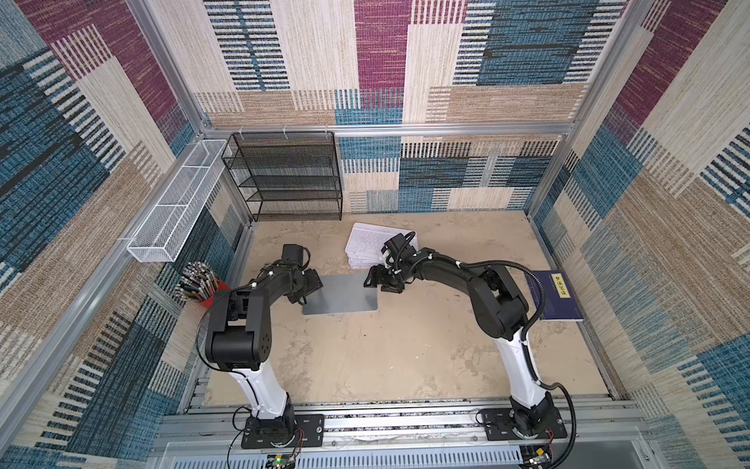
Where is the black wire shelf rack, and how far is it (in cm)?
(279, 176), 112.0 cm
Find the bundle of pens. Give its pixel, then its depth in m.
(199, 281), 0.834 m
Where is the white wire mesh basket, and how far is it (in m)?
(165, 228), 0.734 m
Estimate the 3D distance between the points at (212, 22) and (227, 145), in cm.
30.6
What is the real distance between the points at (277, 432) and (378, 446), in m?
0.25
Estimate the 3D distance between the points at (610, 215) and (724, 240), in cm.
29.0
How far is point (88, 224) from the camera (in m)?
0.58
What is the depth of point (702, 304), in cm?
60.8
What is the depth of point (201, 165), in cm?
90.9
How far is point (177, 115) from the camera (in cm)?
85.5
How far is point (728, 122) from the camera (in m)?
0.55
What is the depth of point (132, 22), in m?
0.70
